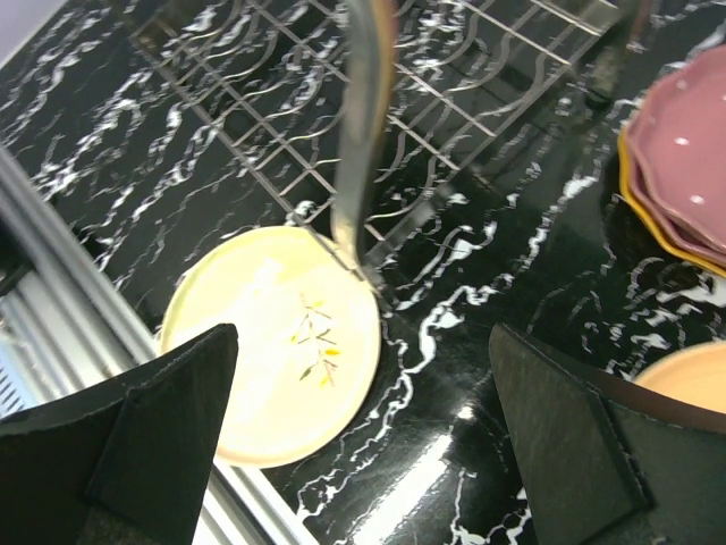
Prompt: How far is the tan plate at (303, 315) displaced sideways from the gripper fingers?
Response: left by 54 millimeters

Prompt: Along the approach direction, how far is the tan plate at (303, 315) past the fingertips?
Response: 147 millimeters

